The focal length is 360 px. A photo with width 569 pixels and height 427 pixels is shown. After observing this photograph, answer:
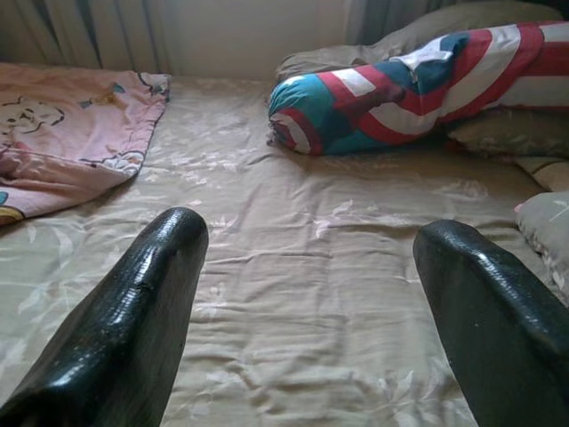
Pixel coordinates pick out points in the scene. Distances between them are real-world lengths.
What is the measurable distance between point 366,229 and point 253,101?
0.664 meters

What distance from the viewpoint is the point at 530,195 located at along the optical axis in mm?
818

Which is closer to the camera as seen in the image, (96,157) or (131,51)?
(96,157)

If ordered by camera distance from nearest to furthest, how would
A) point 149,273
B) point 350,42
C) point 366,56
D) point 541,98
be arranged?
point 149,273 < point 541,98 < point 366,56 < point 350,42

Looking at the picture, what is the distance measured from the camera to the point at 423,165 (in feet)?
2.937

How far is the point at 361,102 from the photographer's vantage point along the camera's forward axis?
2.731ft

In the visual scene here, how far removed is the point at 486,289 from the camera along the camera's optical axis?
0.227 feet

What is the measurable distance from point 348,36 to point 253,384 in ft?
3.661

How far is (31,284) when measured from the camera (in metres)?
0.515

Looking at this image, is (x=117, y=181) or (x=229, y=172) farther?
(x=229, y=172)

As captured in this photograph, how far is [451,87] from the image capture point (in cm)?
81.9

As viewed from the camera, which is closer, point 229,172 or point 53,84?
point 229,172

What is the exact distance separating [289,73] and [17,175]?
75.0cm

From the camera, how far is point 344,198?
76.4 centimetres

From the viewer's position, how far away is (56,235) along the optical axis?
0.601 m

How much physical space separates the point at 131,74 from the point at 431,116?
886 mm

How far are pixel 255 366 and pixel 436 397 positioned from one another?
0.222 meters

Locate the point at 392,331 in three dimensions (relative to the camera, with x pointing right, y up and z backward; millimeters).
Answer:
(150, -168, -506)

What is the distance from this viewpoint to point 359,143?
87.0 cm

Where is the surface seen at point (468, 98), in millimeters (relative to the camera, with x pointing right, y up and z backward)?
(416, 263, -816)

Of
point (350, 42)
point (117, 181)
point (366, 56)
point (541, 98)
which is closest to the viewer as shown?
point (117, 181)

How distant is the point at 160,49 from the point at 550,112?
1.207 meters

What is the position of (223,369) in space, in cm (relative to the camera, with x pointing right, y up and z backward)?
(-7.8, -19.3, -43.9)
